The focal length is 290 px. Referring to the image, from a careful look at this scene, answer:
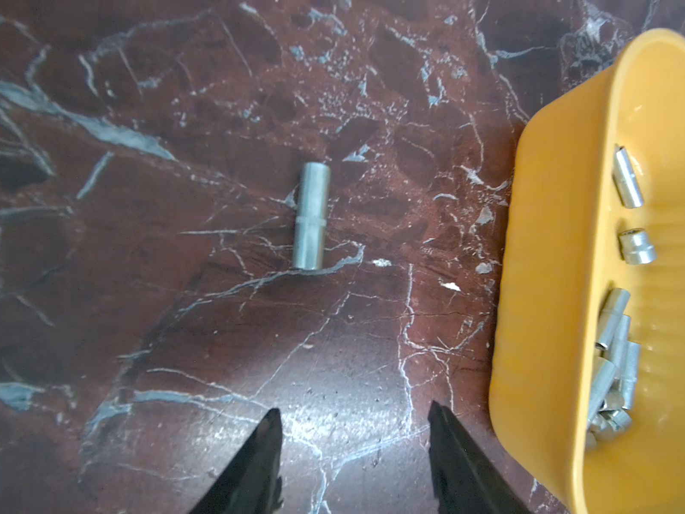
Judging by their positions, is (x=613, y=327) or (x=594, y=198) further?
(x=613, y=327)

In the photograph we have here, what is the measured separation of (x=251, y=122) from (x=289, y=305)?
0.281 feet

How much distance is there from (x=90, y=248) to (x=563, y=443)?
0.718 ft

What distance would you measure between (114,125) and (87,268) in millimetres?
57

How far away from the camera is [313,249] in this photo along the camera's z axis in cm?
13.8

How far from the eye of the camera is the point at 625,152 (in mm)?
206

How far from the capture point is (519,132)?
0.19 meters

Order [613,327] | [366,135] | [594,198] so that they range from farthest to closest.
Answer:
[613,327]
[366,135]
[594,198]

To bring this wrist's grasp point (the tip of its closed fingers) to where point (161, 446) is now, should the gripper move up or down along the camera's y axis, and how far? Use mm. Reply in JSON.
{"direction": "down", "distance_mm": 29}

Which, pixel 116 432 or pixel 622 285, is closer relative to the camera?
pixel 116 432

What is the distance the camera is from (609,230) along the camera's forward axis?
0.712ft

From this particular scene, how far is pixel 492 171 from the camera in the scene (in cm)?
18.6

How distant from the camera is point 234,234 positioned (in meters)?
0.14

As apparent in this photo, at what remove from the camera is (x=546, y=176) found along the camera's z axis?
15.6 centimetres

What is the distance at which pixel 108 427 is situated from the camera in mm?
127

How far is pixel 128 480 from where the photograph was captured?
0.423 ft

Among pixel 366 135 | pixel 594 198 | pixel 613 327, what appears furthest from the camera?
pixel 613 327

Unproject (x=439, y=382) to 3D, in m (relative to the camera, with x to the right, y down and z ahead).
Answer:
(0.060, 0.072, 0.175)

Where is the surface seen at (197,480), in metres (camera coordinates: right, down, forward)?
(-0.066, 0.096, 0.136)

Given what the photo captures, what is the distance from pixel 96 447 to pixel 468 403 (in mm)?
192

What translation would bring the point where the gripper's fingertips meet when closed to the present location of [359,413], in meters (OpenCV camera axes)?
(0.005, 0.031, 0.064)

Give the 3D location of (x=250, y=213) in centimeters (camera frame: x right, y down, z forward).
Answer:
(-4.4, -2.0, 14.2)

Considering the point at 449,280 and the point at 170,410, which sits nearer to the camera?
the point at 170,410

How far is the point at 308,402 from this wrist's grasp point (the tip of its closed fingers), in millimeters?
64

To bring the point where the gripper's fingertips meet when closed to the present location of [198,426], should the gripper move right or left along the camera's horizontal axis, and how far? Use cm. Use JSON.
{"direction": "left", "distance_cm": 7.1}

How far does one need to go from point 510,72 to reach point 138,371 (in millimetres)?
267
